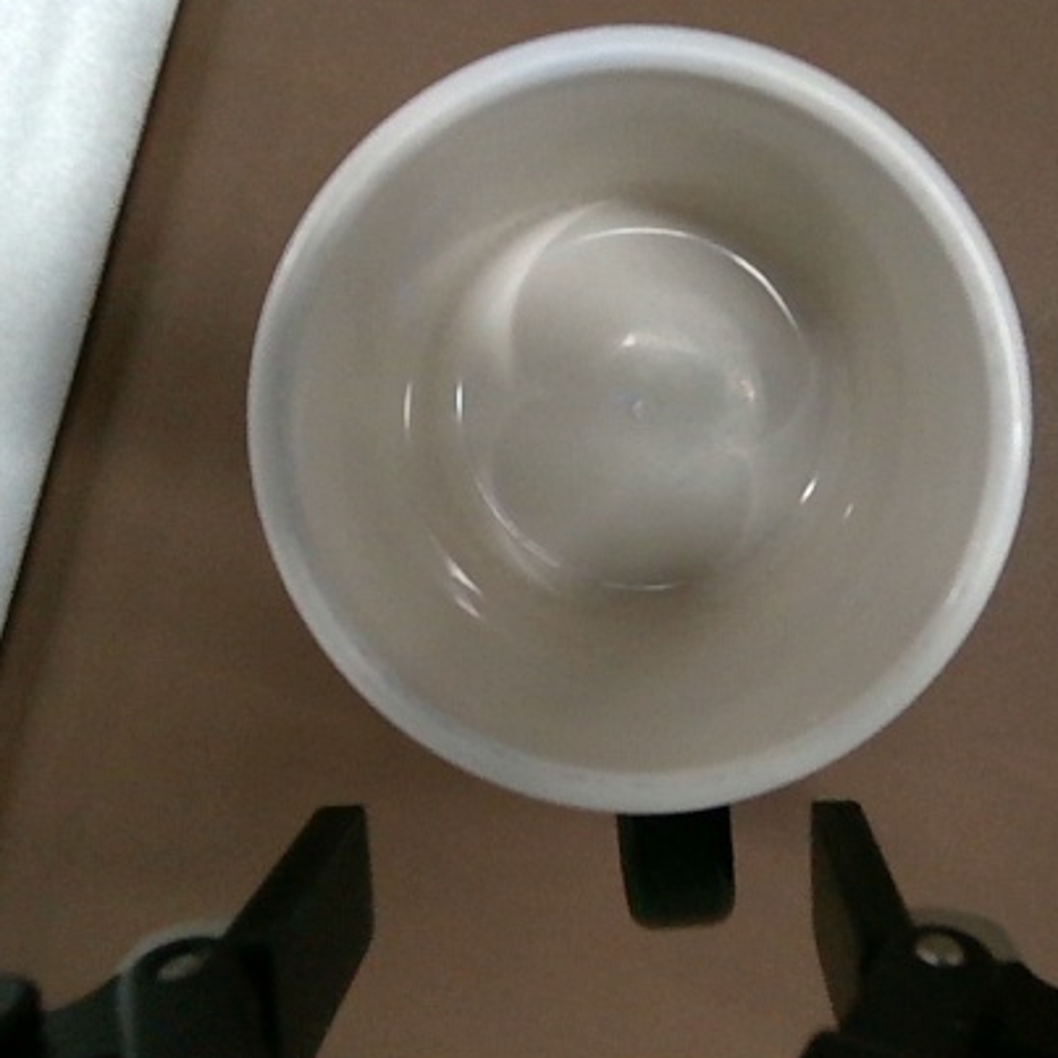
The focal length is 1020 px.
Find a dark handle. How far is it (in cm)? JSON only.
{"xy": [678, 857], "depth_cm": 20.2}
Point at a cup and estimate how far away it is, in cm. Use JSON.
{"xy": [641, 387], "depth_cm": 20.4}
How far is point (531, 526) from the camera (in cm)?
20.6
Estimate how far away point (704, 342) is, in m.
0.202
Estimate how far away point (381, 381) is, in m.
0.173
